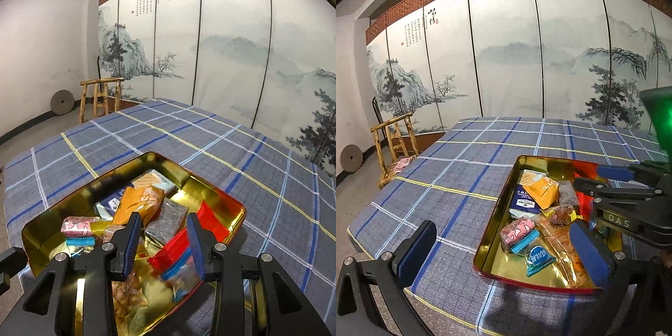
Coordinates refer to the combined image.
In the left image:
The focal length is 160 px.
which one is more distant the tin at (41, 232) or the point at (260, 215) The point at (260, 215) is the farther one.
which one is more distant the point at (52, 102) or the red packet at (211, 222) The point at (52, 102) is the farther one.
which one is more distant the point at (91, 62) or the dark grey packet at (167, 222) The point at (91, 62) is the farther one.
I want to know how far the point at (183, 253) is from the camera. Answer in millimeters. 146 mm.
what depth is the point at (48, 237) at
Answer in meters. Roughly 0.161 m.
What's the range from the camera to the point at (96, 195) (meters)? Depth: 0.207 m.
